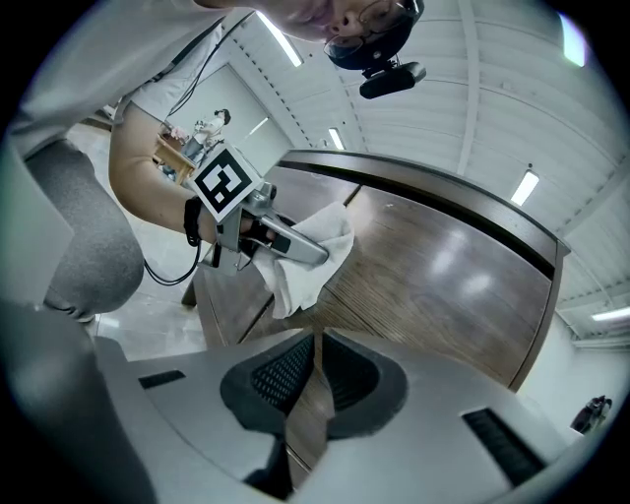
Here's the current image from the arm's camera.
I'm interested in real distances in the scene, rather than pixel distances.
[INFO] Euclidean distance the spot at (286, 142) to the spot at (351, 176): 481.2 cm
[INFO] closer one (the spot at (347, 172), the cloth): the cloth
[INFO] the spot at (233, 338) camera range: 29.6 cm
